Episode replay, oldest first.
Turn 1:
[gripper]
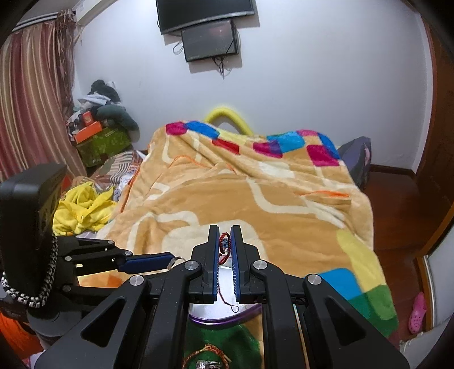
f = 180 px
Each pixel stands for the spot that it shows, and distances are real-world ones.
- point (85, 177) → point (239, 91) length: 125.2 centimetres.
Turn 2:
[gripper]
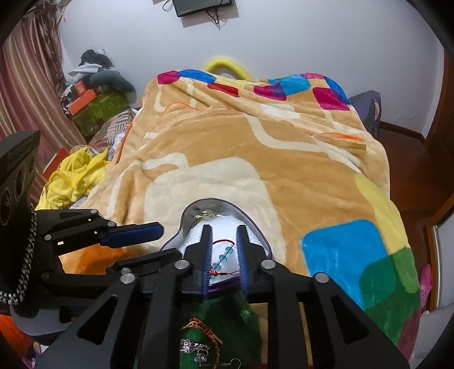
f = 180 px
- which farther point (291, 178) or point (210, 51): Point (210, 51).
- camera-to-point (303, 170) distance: 21.8 centimetres.
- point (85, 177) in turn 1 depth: 88.8 centimetres.
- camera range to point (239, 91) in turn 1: 118.6 centimetres.
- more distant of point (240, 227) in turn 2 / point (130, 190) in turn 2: Point (130, 190) in turn 2.
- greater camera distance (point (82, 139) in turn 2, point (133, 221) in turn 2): Point (82, 139) in turn 2.
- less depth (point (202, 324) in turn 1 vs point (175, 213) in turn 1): Point (202, 324) in turn 1.
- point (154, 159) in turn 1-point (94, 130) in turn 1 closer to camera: Point (154, 159) in turn 1.
